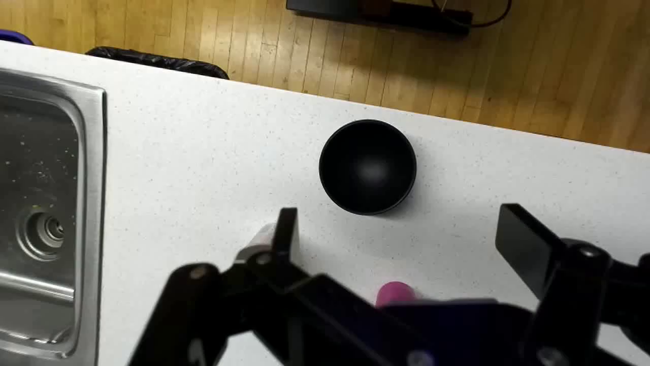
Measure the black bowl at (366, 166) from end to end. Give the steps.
True span ≈ 12.4 cm
Edge pixels: (324, 188), (411, 145)
Span in the image = √((411 − 324)² + (188 − 145)²) = 97 px
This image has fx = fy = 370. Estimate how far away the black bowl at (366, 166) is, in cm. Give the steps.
Distance from the camera = focal length × true span ÷ span in the image = 370 × 12.4 ÷ 97 = 47.3 cm
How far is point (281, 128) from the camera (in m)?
0.530
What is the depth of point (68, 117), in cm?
60.0
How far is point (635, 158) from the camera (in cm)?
49.3
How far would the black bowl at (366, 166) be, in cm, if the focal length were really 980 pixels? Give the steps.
Distance from the camera = focal length × true span ÷ span in the image = 980 × 12.4 ÷ 97 = 125.3 cm
